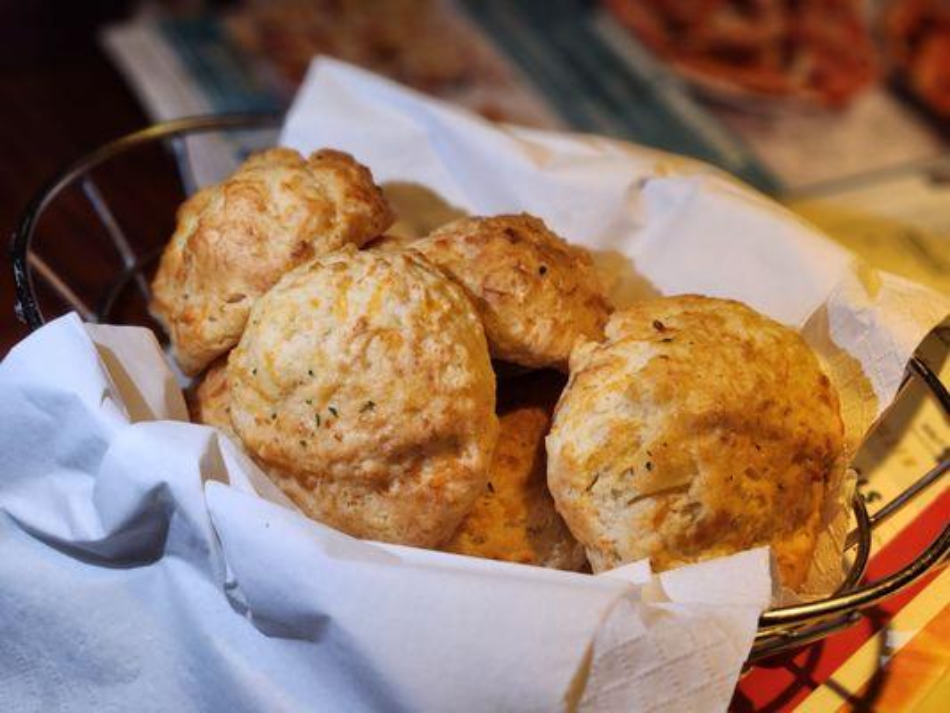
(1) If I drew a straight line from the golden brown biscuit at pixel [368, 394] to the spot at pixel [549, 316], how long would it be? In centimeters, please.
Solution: 5.7 cm
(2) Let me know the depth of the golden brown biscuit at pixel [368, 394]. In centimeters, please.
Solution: 35.7 cm
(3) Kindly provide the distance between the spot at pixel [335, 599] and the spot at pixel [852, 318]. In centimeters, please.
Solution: 17.4 cm
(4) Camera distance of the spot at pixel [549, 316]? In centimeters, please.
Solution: 38.8 cm
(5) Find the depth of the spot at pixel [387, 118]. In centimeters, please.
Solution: 48.3 cm
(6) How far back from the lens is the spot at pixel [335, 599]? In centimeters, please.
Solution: 33.3 cm
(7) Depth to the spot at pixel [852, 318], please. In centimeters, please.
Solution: 42.4 cm
